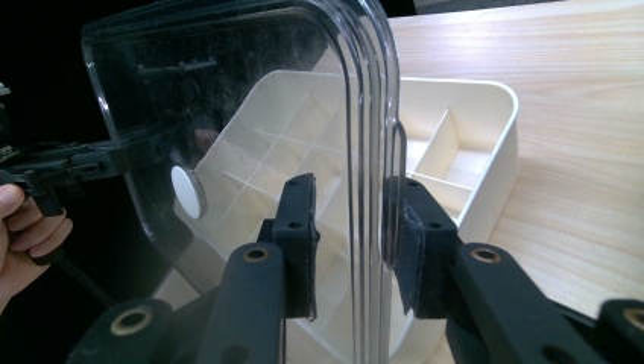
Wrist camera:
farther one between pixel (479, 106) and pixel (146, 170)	Pixel (146, 170).
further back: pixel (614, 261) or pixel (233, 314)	Pixel (614, 261).
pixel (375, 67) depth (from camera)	74 millimeters.
